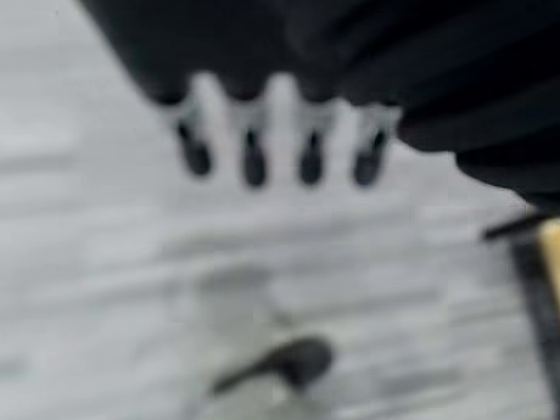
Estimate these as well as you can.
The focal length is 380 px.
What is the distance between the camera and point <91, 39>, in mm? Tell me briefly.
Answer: That's 668mm.
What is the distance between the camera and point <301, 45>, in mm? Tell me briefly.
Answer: That's 87mm.
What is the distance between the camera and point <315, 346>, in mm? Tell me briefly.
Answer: That's 532mm.
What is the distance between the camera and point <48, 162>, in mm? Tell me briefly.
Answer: That's 586mm.
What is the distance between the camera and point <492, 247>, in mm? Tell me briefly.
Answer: That's 629mm.
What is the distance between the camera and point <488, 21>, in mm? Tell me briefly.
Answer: That's 74mm.
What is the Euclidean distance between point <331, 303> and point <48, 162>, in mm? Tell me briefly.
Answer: My estimate is 464mm.
